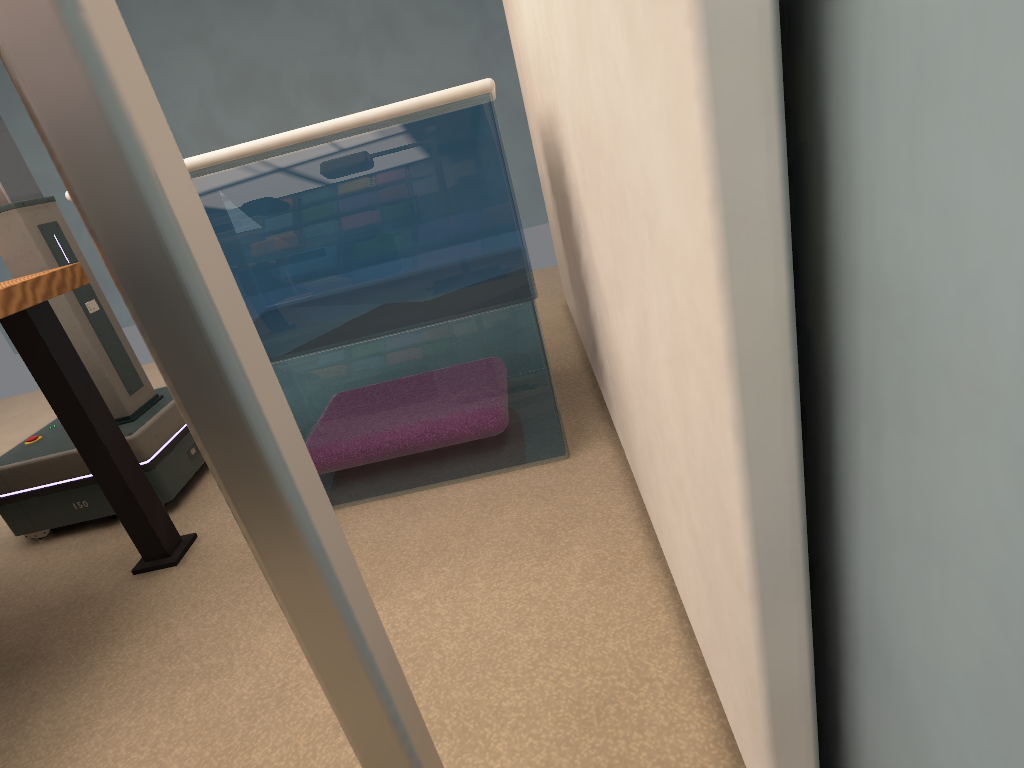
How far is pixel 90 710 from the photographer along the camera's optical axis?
3.782 ft

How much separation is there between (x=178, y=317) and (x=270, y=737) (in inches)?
39.49

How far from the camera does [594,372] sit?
191.3cm

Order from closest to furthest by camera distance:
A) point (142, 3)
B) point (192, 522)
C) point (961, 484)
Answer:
point (961, 484) → point (192, 522) → point (142, 3)

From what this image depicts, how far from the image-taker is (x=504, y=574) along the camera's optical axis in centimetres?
122.4

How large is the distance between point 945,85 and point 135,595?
1.75 m

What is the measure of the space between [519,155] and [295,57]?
1.72 m

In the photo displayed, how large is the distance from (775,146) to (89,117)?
0.36 metres

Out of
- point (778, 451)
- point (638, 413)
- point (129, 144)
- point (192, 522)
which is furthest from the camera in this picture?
point (192, 522)

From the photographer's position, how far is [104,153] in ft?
0.73

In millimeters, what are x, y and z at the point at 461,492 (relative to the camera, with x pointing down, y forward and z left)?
(274, 1538, 128)

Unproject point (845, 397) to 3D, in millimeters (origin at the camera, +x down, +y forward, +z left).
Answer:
(10, 444, -244)

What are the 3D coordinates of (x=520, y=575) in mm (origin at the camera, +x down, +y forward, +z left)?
(381, 1210, -17)

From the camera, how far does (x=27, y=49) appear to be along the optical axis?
0.21 meters

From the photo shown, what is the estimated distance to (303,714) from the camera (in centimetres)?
102.7

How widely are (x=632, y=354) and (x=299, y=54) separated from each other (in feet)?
14.46

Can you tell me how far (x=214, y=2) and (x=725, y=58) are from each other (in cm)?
500.0

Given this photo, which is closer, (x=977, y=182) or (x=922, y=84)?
(x=977, y=182)

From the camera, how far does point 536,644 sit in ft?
3.43

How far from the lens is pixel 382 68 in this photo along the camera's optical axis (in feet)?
14.27

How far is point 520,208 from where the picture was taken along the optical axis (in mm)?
4758

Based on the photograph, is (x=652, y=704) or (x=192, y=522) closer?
(x=652, y=704)

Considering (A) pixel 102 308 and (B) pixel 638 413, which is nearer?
(B) pixel 638 413
